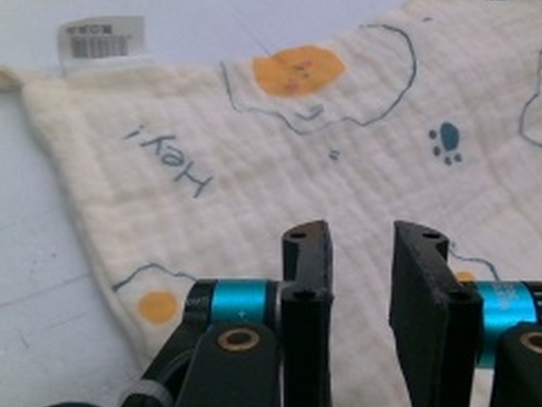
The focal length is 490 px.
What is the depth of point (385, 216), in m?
0.166
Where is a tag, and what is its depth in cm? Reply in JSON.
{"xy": [95, 39], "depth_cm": 18.5}
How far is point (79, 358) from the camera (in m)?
0.119
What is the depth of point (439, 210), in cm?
17.4
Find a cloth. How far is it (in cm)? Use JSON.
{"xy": [507, 118], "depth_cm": 21.1}
